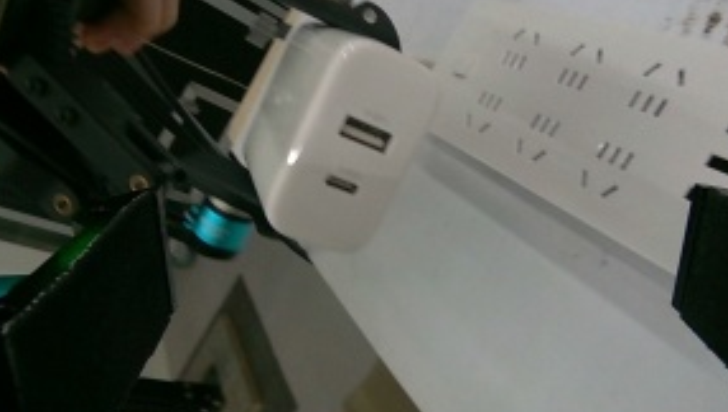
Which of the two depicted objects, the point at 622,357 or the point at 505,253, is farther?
the point at 505,253

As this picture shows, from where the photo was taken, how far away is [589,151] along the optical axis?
0.241 metres

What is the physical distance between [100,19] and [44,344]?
0.150 metres

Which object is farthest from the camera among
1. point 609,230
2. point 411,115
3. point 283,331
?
point 283,331

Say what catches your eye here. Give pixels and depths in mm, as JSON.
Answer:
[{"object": "strip", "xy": [640, 143], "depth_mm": 223}, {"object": "charger", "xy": [339, 143], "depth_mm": 119}]

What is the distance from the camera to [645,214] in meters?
0.213

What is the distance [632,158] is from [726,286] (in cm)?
14.9

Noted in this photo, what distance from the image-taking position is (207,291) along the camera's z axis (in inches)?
93.41

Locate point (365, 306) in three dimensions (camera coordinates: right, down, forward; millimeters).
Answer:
(1, 64, 362)

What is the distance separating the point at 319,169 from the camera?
0.120 meters

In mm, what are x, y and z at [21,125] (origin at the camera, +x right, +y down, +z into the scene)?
(-91, -21, 145)

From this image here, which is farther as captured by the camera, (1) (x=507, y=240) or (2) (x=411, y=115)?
(1) (x=507, y=240)

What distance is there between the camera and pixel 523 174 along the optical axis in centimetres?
26.4

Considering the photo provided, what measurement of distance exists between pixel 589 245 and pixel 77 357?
0.768 ft

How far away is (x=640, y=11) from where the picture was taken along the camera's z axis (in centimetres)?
27.5

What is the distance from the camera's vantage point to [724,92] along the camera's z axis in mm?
204

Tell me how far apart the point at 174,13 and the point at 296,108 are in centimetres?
11.2

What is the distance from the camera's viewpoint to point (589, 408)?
0.773 feet
